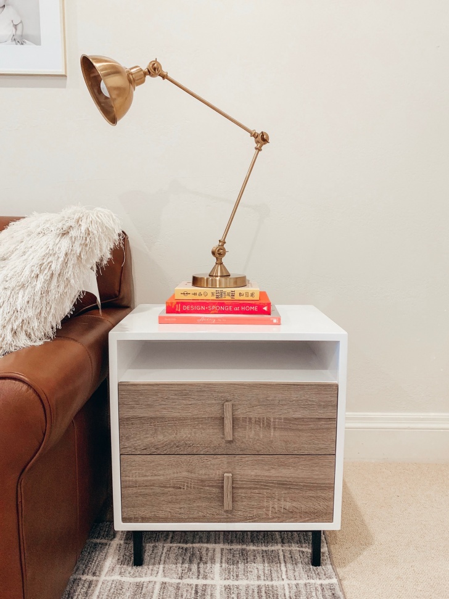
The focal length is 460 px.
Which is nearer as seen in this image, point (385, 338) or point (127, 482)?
point (127, 482)

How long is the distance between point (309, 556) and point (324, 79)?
1.33 meters

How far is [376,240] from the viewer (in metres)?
1.49

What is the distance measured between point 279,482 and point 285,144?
991 mm

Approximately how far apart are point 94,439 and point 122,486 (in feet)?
0.45

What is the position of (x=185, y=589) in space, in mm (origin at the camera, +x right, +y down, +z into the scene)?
(-84, 621, 987)

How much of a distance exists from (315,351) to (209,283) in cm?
34

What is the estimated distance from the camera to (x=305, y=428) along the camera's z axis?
3.32 ft

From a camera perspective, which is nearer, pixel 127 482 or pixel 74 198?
pixel 127 482

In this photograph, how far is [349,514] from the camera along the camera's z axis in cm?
127

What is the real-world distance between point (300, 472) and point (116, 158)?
3.48 feet

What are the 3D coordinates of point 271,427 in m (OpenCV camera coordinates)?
(0.10, 0.28, 1.01)

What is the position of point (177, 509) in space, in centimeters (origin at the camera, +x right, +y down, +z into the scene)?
(-10, 47, 103)

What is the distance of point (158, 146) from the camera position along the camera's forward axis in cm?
144

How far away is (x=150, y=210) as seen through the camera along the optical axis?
58.0 inches

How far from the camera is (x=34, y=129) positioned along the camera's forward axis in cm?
144

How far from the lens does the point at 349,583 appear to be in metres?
1.01

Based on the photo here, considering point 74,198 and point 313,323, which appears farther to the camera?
point 74,198

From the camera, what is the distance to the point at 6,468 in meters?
0.70

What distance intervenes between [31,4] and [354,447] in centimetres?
173

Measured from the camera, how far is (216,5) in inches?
54.4
